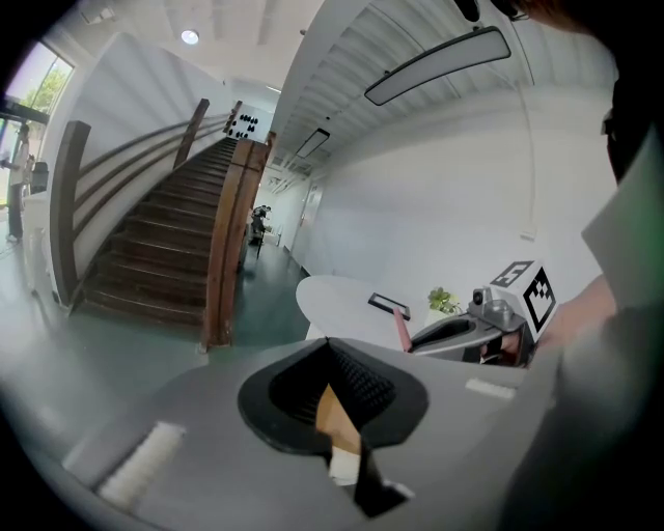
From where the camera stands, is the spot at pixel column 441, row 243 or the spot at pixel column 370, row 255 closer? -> The spot at pixel column 441, row 243.
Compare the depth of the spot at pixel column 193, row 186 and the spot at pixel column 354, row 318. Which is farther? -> The spot at pixel column 193, row 186.
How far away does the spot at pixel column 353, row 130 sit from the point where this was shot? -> 1.99 metres.
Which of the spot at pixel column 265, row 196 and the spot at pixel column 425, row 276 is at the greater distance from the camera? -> The spot at pixel column 265, row 196.
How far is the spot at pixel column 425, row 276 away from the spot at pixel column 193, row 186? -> 2.81 metres.
